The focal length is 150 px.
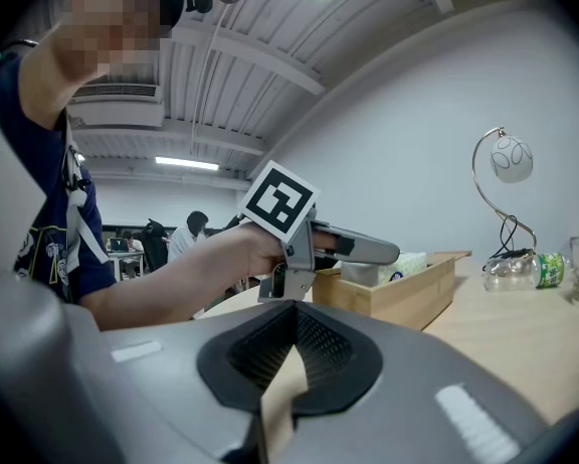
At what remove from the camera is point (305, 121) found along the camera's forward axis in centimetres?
198.4

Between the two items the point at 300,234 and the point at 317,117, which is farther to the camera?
the point at 317,117

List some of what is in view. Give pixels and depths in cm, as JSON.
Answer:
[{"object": "box", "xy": [393, 296], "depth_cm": 12.6}]

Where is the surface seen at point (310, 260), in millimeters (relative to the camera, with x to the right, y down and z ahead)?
(21, 29, 153)

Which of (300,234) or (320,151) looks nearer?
(300,234)

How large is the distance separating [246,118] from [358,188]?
2374 mm

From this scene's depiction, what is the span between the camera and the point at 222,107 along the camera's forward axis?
79.23 inches

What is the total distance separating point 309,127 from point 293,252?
2.398 metres

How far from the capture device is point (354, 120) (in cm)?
134.2

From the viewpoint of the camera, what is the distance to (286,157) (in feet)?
7.889

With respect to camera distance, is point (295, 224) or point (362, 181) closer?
point (295, 224)

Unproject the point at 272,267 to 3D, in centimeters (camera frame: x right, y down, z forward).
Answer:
(-2.0, 4.3, 18.4)

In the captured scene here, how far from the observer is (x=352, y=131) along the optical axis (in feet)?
4.533

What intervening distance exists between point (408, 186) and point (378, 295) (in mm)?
1282

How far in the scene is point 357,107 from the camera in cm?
129.0

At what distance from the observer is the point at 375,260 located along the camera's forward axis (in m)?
0.150

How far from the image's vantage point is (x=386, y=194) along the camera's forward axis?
1.144 m

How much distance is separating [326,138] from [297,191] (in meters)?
1.967
